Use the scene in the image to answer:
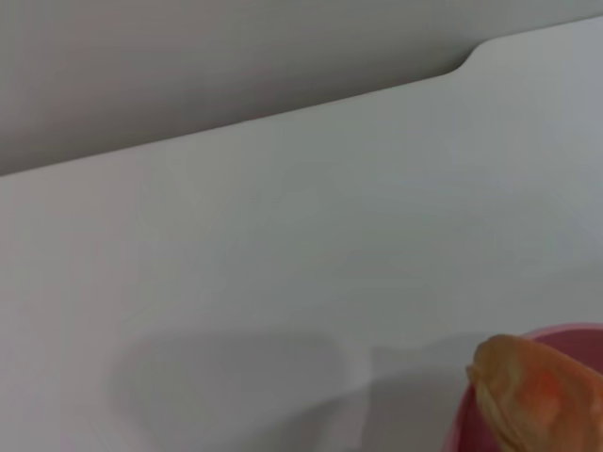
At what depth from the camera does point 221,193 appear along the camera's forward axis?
32.5 centimetres

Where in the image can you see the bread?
(531, 400)

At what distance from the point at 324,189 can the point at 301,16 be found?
0.11 m

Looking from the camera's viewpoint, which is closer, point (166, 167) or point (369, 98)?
point (166, 167)

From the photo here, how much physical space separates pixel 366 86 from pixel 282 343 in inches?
8.86

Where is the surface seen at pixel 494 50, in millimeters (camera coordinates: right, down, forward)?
(149, -134, 434)

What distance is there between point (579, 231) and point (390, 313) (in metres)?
0.13

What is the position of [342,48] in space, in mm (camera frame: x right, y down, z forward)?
(31, -120, 383)

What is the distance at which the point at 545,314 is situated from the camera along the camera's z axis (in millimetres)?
300

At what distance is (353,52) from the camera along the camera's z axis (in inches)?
15.37

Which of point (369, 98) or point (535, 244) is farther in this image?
point (369, 98)

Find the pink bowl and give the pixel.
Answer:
(578, 330)

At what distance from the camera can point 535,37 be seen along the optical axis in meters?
0.45

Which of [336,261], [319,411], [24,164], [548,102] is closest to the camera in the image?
[319,411]

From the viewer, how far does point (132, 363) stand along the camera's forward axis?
26.3cm

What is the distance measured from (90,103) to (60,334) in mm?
138

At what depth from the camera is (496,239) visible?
0.33 m

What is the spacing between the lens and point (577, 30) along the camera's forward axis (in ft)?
1.51

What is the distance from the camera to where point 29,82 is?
0.31 metres
